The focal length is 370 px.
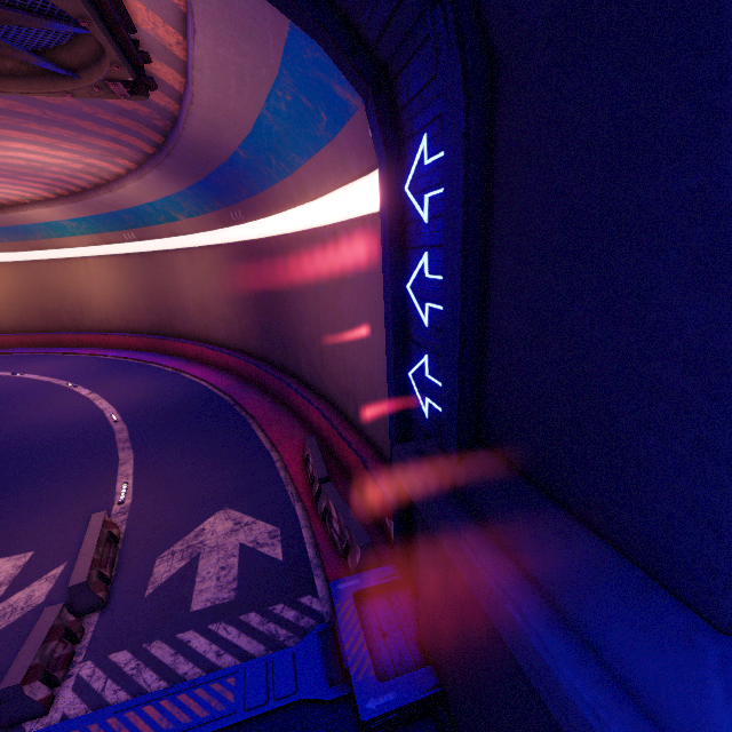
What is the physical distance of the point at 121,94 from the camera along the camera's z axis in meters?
8.81

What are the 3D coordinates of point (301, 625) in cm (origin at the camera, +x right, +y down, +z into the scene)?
(-127, 511, 722)

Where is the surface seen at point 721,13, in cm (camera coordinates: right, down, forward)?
(172, -171, 177)

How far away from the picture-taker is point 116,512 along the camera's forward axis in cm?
1080

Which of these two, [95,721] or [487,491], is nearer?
[487,491]

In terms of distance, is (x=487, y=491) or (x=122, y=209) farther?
(x=122, y=209)

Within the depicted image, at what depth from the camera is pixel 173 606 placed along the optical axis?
776cm

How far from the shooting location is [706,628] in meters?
2.22

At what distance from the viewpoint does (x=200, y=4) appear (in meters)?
6.02

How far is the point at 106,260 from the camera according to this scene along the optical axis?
29281mm

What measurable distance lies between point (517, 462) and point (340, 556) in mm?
6340

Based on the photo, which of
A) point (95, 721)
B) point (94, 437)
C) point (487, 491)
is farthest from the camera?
point (94, 437)

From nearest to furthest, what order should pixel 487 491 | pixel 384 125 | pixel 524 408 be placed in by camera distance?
1. pixel 524 408
2. pixel 487 491
3. pixel 384 125

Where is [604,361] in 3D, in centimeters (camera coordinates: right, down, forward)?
(172, -3, 265)

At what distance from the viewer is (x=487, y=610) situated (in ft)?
11.0

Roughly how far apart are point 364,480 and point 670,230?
9.26 metres

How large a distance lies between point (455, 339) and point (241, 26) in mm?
6657

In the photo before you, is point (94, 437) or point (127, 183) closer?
point (94, 437)

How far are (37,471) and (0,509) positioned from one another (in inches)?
85.5

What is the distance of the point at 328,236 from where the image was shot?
36.0 feet

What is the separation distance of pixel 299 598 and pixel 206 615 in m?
1.88

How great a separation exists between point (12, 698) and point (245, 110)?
41.1 ft

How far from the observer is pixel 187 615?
7543 millimetres
